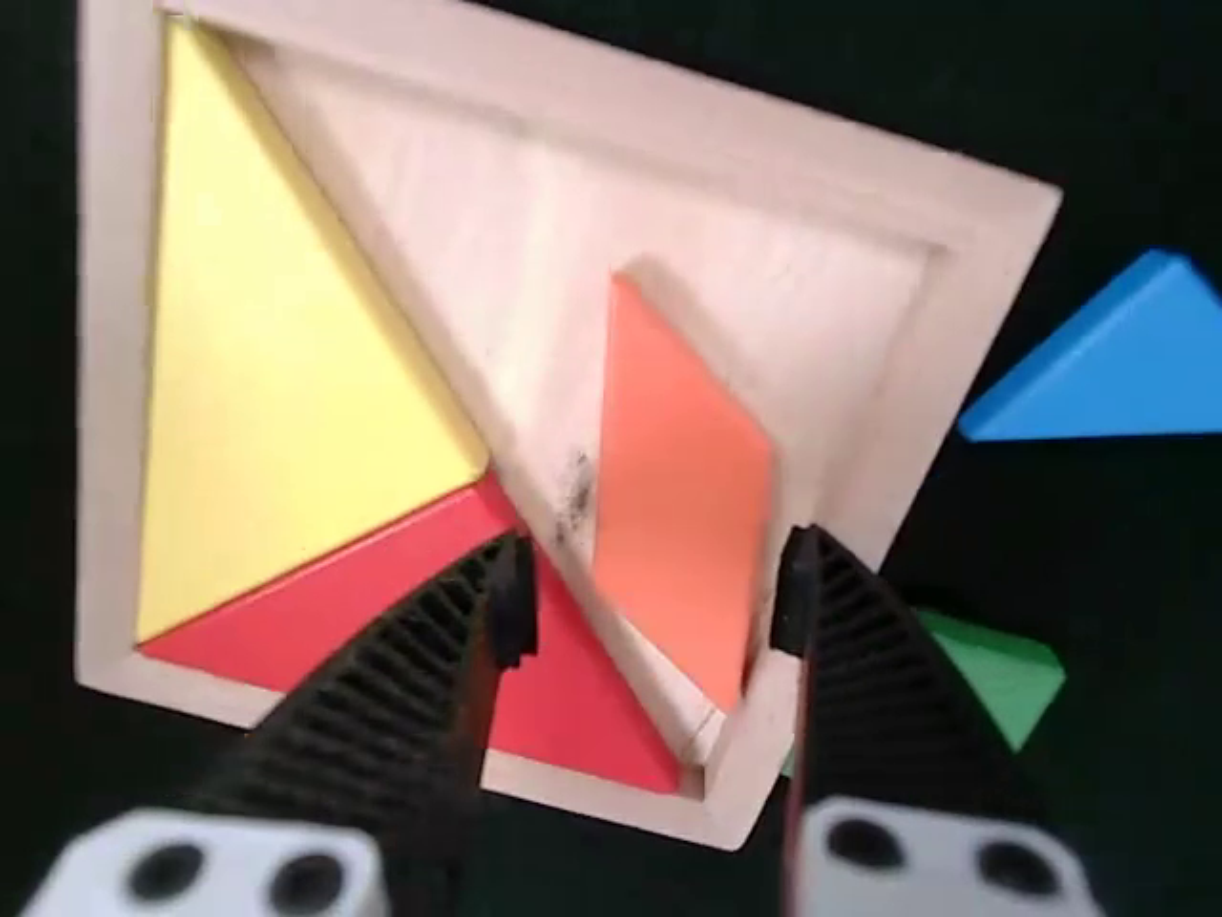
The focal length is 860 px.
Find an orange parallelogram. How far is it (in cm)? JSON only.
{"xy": [678, 497], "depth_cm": 12.9}
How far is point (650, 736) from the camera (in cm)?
15.0
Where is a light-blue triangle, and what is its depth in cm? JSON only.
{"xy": [1108, 365], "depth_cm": 11.4}
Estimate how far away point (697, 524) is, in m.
0.130
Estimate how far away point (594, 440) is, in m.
0.130
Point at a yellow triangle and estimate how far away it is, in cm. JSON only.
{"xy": [289, 402], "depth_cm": 12.5}
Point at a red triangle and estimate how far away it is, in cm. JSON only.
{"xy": [575, 717], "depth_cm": 14.7}
